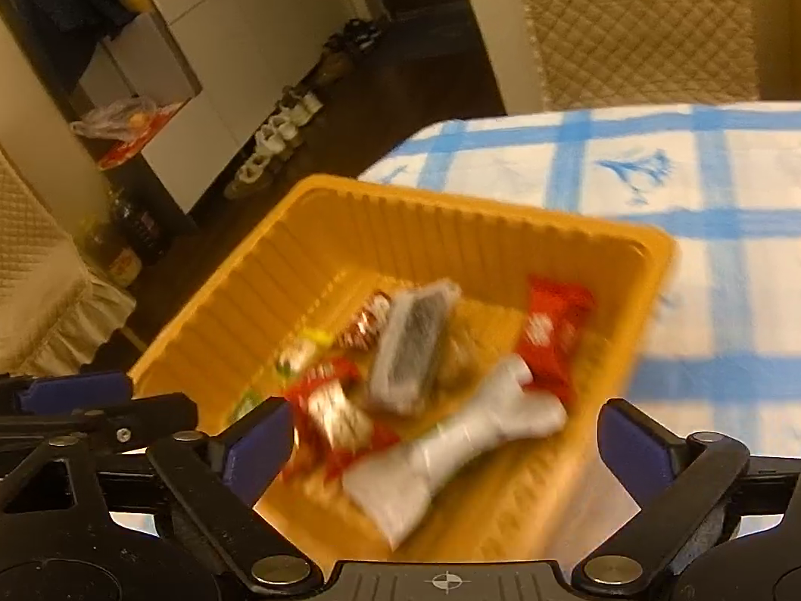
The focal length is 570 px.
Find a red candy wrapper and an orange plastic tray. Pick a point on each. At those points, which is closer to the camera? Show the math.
Red candy wrapper: at (559, 309), depth ≈ 28.7 cm
Orange plastic tray: at (335, 241), depth ≈ 41.0 cm
Comparison: 28.7 < 41.0
Answer: red candy wrapper
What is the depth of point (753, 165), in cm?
36.1
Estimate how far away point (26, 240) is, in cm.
146.8
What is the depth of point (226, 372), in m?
0.357
